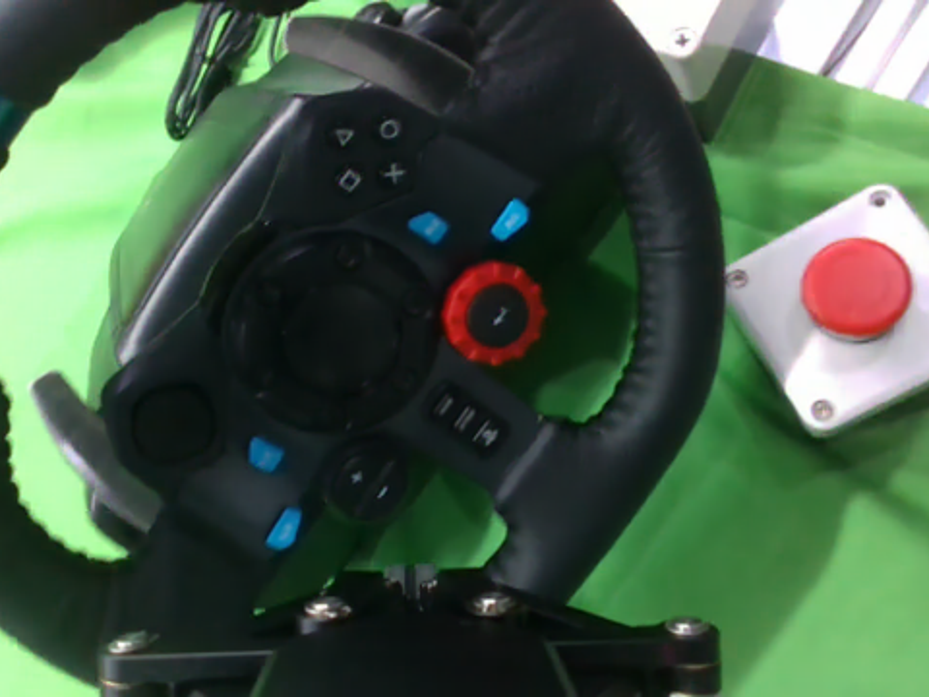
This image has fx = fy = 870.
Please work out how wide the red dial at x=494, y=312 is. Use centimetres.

Something like 3.5 centimetres.

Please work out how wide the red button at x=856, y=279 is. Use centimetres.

Something like 3.4 centimetres.

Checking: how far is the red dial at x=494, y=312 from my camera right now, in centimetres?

It's roughly 30.2 centimetres from the lens.

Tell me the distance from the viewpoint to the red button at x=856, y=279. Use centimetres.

Its depth is about 29.9 centimetres.

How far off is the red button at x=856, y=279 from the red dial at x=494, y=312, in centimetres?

I'd say 12.3 centimetres.

